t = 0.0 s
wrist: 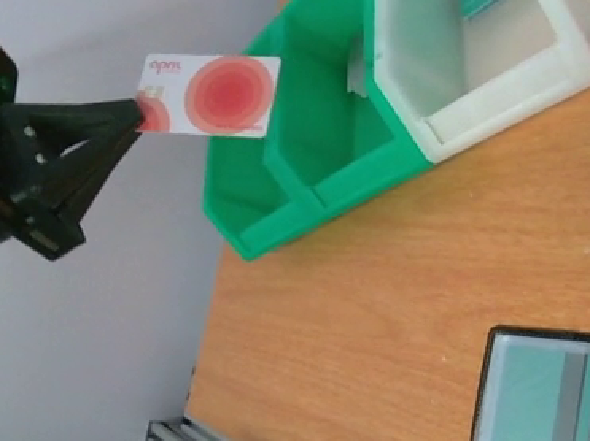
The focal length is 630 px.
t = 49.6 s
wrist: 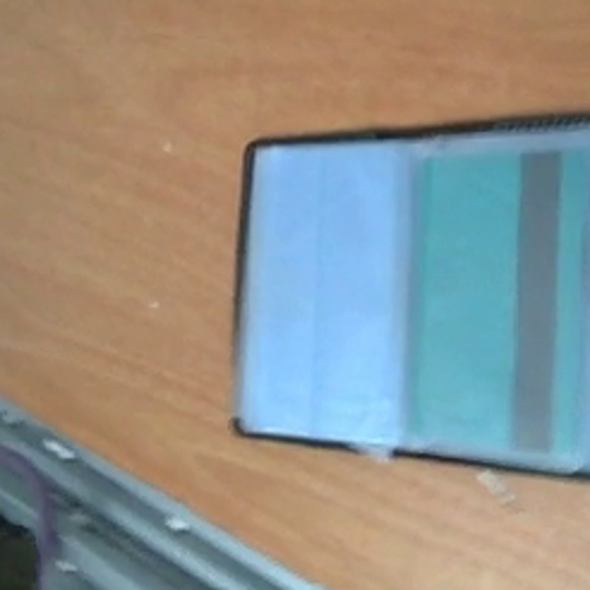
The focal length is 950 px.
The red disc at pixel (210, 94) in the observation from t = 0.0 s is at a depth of 36.9 centimetres.
